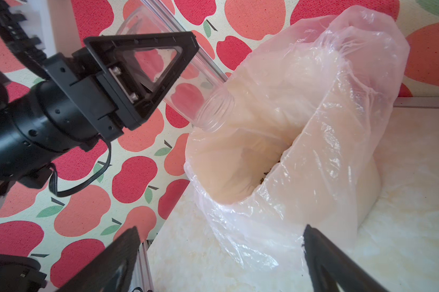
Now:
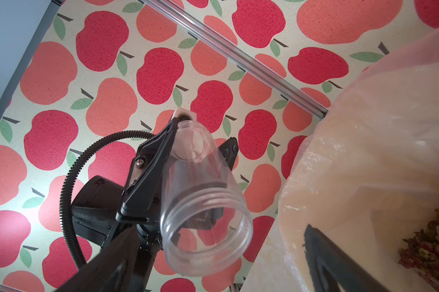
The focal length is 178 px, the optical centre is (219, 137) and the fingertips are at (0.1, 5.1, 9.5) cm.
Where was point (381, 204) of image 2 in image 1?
[254, 146]
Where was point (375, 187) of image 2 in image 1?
[251, 132]
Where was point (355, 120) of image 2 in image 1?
[244, 86]
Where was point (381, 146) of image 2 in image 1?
[258, 109]
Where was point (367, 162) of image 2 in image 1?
[249, 119]
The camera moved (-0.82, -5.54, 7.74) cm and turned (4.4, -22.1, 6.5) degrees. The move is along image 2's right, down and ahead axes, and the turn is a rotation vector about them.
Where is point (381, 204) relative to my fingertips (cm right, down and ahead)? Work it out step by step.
Same point in image 1: (254, 146)
Lens distortion: small, but non-square pixels can throw off triangulation
Estimated depth ~ 22.6 cm
Right of the camera ~ 20.5 cm
Down from the camera ~ 7.9 cm
Offset = (right, down, depth) - fingertips = (20.5, 7.9, 22.6) - (0.1, 5.1, 9.5) = (20.4, 2.8, 13.1) cm
Between the fingers? no
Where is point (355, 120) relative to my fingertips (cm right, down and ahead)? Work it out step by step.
Same point in image 1: (244, 86)
Lens distortion: small
With the camera's turn undone = (244, 86) rotated by (-4.4, 22.1, -6.5) degrees = (314, 88)
Shift in x = 314 - 355 = -41 px
Pixels from centre = 314 - 219 = 95 px
Depth = (focal length * move right - pixels from centre * move ahead) / shift = (178 * (-0.82) - 95 * 7.74) / (-41) = (-145.96 - 735.3) / (-41) = -881.26 / (-41) = 21.5 cm
Right of the camera = (x - centre x) * depth / focal length = (355 - 219) * 21.5 / 178 = 16.4 cm
Down from the camera = (y - centre y) * depth / focal length = (120 - 137) * 21.5 / 178 = -2.1 cm
Offset = (right, down, depth) - fingertips = (16.4, -2.1, 21.5) - (0.1, 5.1, 9.5) = (16.3, -7.2, 12.0) cm
Between the fingers? no
